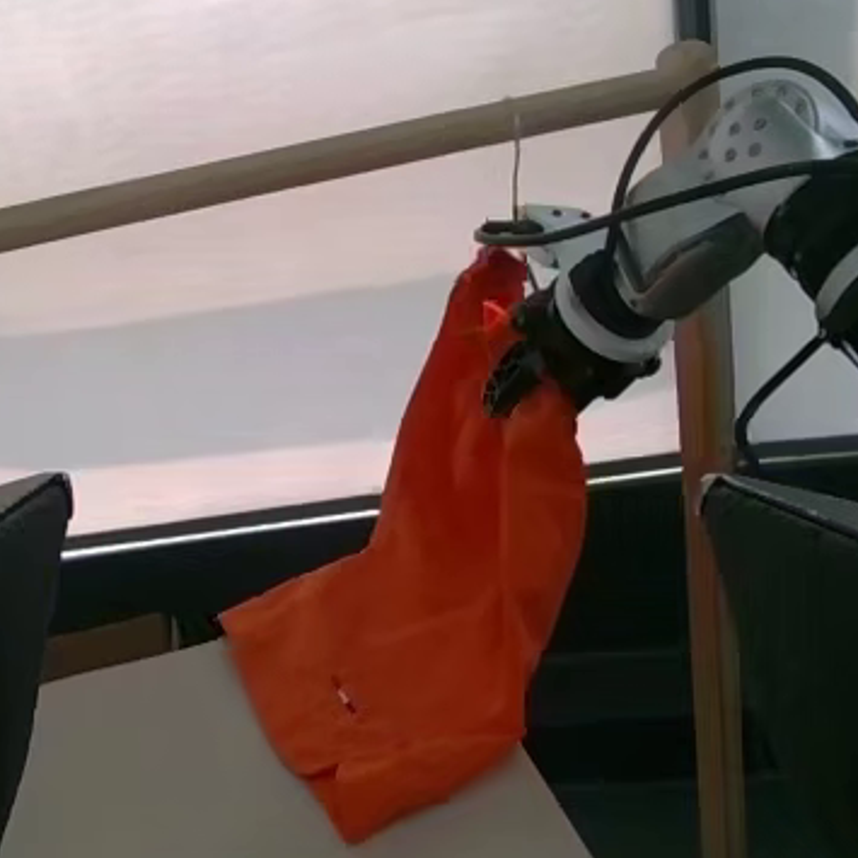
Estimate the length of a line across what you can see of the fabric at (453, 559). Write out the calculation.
Actual size ≈ 26.5 cm
Edge pixels: (302, 776), (565, 399)
Size in pixels = √((565 − 302)² + (776 − 399)²) = 460 px
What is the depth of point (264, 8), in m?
1.02
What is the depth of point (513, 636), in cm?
56.1
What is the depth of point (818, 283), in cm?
39.1
